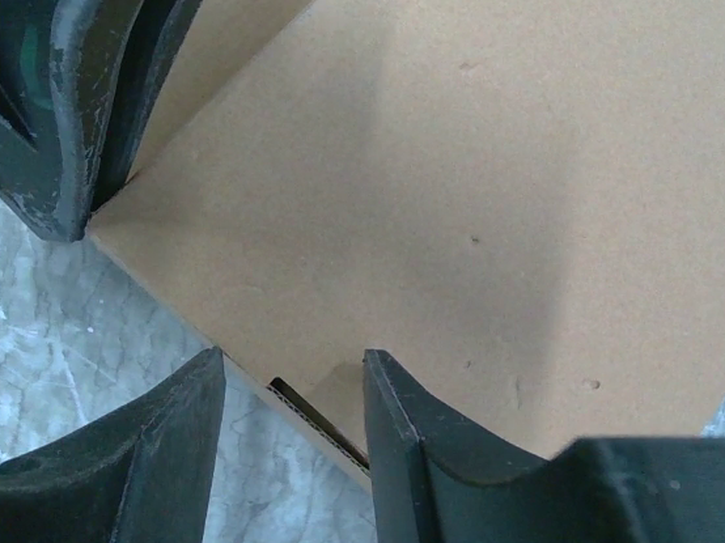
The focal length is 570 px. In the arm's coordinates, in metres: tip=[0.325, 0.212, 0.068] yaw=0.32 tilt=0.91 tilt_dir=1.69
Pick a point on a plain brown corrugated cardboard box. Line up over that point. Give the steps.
Plain brown corrugated cardboard box: at (511, 181)
Spot straight below the gripper: (293, 366)
Error right in the image ≈ 0.063 m
Error up in the image ≈ 0.052 m
Image right, in the arm's axes = (cos(yaw), sin(yaw)) = (cos(0.32), sin(0.32)) = (0.949, 0.315)
Image up, in the arm's axes = (-sin(yaw), cos(yaw)) = (-0.315, 0.949)
Move = error right × image right + error up × image up = 0.063 × (0.949, 0.315) + 0.052 × (-0.315, 0.949) = (0.043, 0.069) m
Target = tip + move = (0.325, 0.212) + (0.043, 0.069) = (0.368, 0.281) m
Length of the move = √(0.043² + 0.069²) = 0.081 m
Lined up before the move (within 0.02 m)? 0.081 ≥ 0.02, so no
